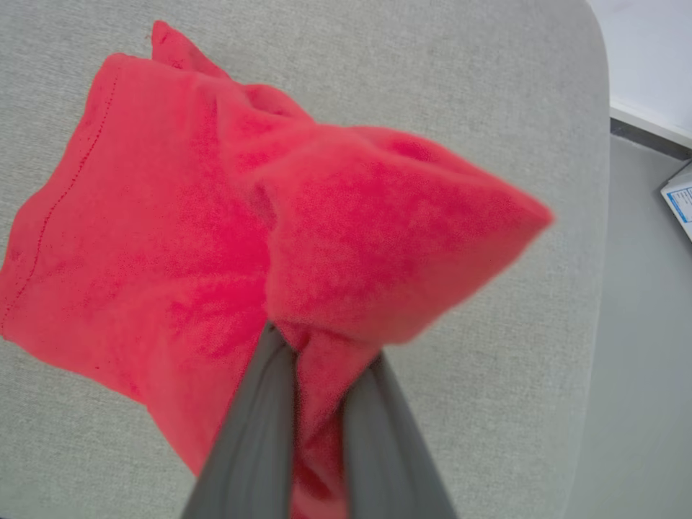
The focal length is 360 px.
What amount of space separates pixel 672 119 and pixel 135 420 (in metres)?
0.943

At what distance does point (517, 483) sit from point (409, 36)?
0.324 meters

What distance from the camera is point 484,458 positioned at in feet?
0.794

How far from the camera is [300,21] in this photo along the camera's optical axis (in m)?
0.239

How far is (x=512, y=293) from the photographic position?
25.7cm

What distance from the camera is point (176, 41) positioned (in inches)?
8.03

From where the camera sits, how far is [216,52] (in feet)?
0.723

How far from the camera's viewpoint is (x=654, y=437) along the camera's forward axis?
693 mm

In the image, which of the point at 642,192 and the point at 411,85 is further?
the point at 642,192

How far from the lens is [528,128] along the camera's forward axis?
0.903ft

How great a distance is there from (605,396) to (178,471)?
76.5 centimetres

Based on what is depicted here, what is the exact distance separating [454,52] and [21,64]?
0.293m

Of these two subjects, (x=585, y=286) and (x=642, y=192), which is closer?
(x=585, y=286)

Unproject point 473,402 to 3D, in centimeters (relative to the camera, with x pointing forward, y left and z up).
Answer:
(24.2, -8.4, -9.5)

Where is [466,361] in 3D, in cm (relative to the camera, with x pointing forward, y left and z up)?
(24.3, -7.9, -6.8)

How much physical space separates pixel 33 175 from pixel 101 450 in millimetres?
166

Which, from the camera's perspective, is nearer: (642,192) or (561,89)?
(561,89)

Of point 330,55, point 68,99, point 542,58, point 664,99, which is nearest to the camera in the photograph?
point 68,99

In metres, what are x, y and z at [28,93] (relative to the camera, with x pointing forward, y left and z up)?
(0.189, 0.192, 0.101)

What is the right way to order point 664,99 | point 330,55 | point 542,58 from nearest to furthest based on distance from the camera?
point 330,55, point 542,58, point 664,99

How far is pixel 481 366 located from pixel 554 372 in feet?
0.194

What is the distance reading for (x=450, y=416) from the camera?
23.8cm

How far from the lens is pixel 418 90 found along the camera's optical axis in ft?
0.832
